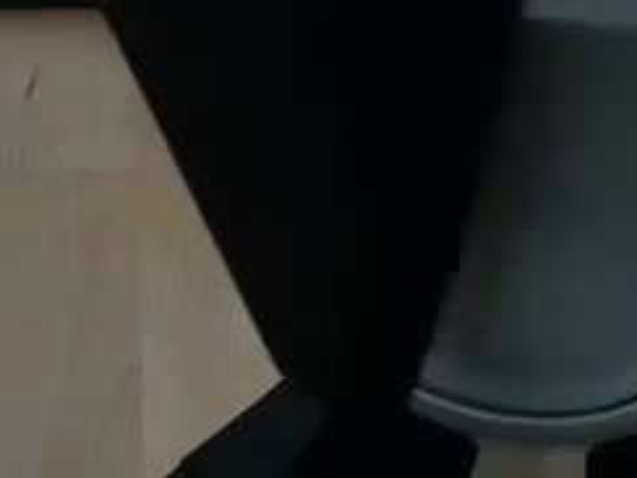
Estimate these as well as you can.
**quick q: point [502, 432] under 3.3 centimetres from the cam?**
No

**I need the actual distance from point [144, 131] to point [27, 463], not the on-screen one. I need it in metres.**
Approximately 0.168 metres

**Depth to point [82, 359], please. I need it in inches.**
Approximately 8.6 inches

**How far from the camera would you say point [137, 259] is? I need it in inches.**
Approximately 10.0 inches

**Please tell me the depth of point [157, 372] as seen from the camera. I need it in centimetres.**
Approximately 21.3 centimetres

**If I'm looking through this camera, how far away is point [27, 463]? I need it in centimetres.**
Approximately 19.0 centimetres

